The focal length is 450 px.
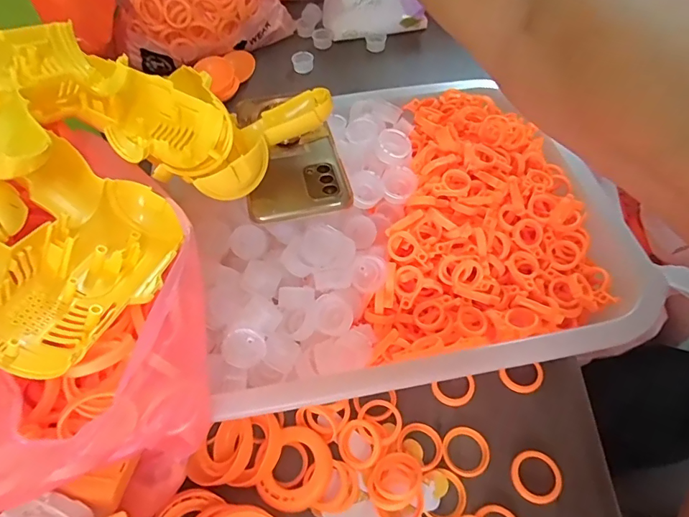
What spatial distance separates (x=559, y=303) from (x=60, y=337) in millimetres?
332

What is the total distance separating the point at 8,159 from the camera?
20.7cm

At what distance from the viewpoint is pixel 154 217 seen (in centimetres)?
29.7

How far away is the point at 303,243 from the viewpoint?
347 mm

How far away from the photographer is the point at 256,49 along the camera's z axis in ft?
2.126

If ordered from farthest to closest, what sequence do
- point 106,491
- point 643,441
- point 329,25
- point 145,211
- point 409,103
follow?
point 329,25 → point 643,441 → point 409,103 → point 145,211 → point 106,491

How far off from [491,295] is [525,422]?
10.7 cm

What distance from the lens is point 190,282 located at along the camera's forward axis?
0.899 feet

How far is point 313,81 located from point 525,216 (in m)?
0.396

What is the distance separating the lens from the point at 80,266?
0.261m

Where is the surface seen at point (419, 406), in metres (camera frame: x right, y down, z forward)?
(0.061, 0.121, 0.370)

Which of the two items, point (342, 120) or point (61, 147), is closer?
point (61, 147)

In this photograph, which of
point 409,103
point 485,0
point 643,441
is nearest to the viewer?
point 485,0

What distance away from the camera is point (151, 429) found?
24.2 cm

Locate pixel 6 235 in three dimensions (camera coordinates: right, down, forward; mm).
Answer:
(-165, -11, 219)

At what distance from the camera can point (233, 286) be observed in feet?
1.064

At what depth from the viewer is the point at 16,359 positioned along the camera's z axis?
208 millimetres

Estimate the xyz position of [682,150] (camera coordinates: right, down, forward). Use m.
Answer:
(0.136, -0.043, 0.183)

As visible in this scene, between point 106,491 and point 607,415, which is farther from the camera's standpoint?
point 607,415

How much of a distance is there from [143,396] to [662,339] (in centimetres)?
69.0

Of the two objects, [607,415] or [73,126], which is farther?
[607,415]

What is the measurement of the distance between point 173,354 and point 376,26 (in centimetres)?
58.7

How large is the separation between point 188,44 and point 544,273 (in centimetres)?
52.0
